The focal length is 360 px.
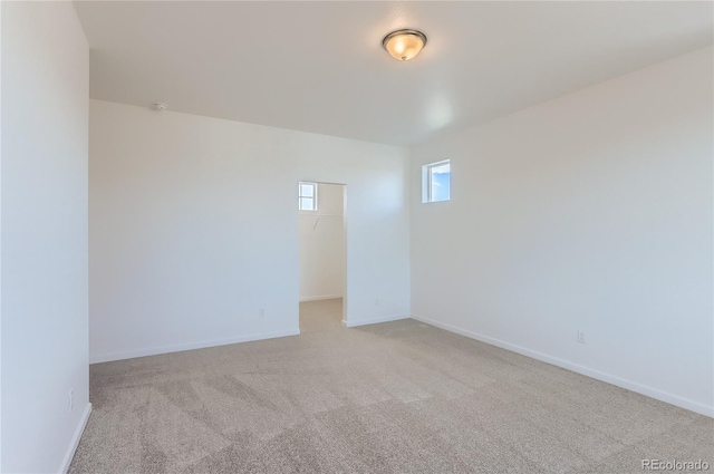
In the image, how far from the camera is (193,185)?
4.12m

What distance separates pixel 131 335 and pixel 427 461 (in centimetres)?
327

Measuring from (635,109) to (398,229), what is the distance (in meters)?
3.19

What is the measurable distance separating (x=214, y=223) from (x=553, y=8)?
3.69 meters

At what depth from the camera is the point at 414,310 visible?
18.3 ft

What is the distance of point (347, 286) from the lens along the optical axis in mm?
5129

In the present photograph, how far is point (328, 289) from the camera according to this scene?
289 inches

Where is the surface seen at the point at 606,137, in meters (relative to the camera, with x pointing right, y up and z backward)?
(2.19, 0.87, -3.20)

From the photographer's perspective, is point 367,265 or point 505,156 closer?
point 505,156

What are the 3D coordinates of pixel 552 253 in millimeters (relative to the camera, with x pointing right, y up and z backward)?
(1968, -168, -3664)

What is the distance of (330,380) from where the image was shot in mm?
3211

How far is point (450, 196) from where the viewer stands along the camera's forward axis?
16.1 feet

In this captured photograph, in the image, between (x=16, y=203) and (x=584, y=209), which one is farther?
(x=584, y=209)

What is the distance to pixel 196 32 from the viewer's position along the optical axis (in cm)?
244

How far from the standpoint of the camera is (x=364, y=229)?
526 centimetres

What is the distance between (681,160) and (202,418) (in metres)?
3.98

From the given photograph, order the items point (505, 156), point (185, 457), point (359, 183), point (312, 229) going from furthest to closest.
point (312, 229) > point (359, 183) > point (505, 156) > point (185, 457)

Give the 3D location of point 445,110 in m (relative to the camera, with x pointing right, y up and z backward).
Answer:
(0.97, 1.37, -3.97)

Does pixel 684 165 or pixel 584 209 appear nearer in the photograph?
pixel 684 165

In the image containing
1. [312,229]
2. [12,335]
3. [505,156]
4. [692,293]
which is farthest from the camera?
[312,229]

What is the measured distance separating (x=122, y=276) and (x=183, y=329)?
0.85 metres

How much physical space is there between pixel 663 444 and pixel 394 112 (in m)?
3.50

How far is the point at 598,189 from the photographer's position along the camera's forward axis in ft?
10.7
